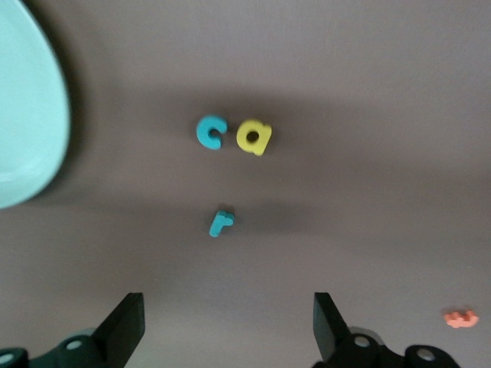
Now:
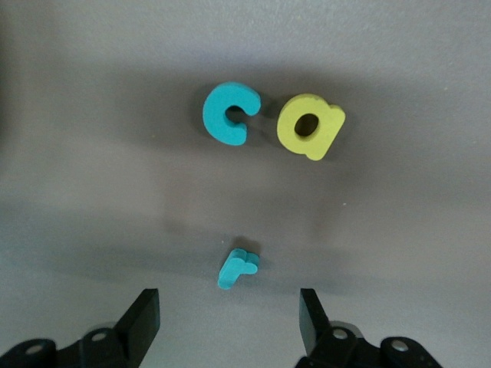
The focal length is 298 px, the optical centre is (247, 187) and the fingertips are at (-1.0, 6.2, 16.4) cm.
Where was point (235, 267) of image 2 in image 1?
[219, 221]
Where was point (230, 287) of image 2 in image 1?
[218, 234]
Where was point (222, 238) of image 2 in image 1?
[210, 204]
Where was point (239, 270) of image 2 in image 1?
[222, 223]
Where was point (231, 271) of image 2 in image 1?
[217, 224]
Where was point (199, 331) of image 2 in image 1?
[198, 269]
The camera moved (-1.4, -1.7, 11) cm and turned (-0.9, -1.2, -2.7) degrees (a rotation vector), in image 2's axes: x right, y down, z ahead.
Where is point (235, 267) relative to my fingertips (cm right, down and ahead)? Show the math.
Same point in image 1: (219, 221)
Lens distortion: small
Corrected for the turn = (219, 221) rotated by (0.9, 1.2, 2.7) degrees = (224, 215)
Parallax in y = 215 − 267 = -52 px
Pixels from centre = 215 − 187 = 28 px
Depth = (focal length × move down − pixels from centre × move ahead) / parallax = (298 × (-1.7) − 28 × 11) / (-52) = (-506.6 − 308) / (-52) = -814.6 / (-52) = 15.7 cm
Right of the camera = (x − centre x) × depth / focal length = (235 − 247) × 15.7 / 298 = -0.6 cm
Down from the camera = (y − centre y) × depth / focal length = (267 − 187) × 15.7 / 298 = 4.2 cm
Offset = (right, down, depth) − fingertips = (-0.6, 4.2, 15.7) − (-1.0, 6.2, 16.4) = (0.4, -2.0, -0.7) cm
Between the fingers? no
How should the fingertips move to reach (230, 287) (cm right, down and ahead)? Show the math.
Same point in image 1: (218, 234)
Lens distortion: small
Corrected for the turn = (218, 234) rotated by (0.9, 1.2, 2.7) degrees = (222, 228)
Parallax in y = 228 − 287 = -59 px
Pixels from centre = 228 − 187 = 41 px
Depth = (focal length × move down − pixels from centre × move ahead) / parallax = (298 × (-1.7) − 41 × 11) / (-59) = (-506.6 − 451) / (-59) = -957.6 / (-59) = 16.2 cm
Right of the camera = (x − centre x) × depth / focal length = (230 − 247) × 16.2 / 298 = -0.9 cm
Down from the camera = (y − centre y) × depth / focal length = (287 − 187) × 16.2 / 298 = 5.4 cm
Offset = (right, down, depth) − fingertips = (-0.9, 5.4, 16.2) − (-1.0, 6.2, 16.4) = (0.1, -0.8, -0.2) cm
Between the fingers? yes
